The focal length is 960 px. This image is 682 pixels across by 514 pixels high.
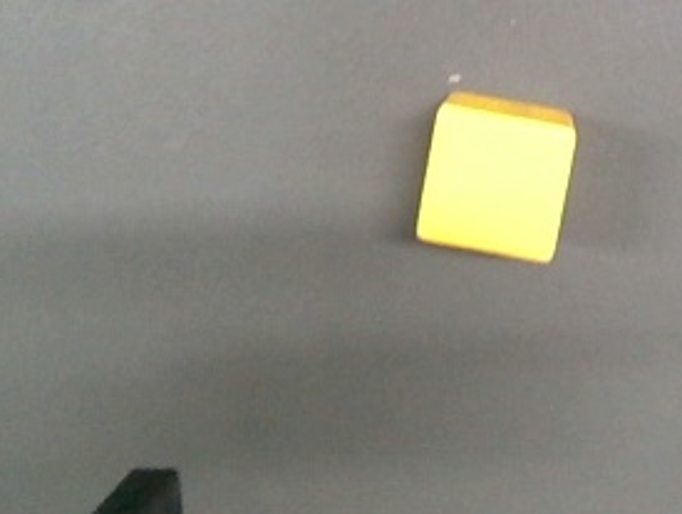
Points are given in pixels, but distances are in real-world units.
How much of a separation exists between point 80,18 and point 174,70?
0.04m

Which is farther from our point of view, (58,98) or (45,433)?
(45,433)

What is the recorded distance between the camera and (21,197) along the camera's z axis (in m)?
0.42

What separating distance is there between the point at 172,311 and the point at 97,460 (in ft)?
0.25

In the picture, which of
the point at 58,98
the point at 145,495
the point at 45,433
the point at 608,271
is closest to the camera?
the point at 145,495

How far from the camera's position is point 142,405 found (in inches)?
17.26

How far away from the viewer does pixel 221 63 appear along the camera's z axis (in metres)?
0.39

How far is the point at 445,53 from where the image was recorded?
0.38 meters

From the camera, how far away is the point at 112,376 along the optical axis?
1.435 feet

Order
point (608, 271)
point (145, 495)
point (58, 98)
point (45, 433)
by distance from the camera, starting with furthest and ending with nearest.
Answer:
1. point (45, 433)
2. point (58, 98)
3. point (608, 271)
4. point (145, 495)

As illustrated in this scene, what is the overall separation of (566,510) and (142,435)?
0.609ft

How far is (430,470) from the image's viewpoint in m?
0.42

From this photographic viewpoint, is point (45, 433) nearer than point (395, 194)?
No

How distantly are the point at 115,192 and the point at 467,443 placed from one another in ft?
0.59

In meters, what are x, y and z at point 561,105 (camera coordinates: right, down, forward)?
(0.087, -0.060, 0.371)

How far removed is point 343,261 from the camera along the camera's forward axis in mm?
405

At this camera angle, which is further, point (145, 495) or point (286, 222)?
point (286, 222)

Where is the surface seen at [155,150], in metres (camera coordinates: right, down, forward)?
(-0.074, -0.044, 0.408)

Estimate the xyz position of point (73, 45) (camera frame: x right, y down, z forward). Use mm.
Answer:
(-107, -86, 404)

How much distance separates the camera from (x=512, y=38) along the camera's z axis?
36.9 cm

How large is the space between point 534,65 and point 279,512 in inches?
8.77

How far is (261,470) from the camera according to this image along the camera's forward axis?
0.44m

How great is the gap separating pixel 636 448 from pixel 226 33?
9.52 inches
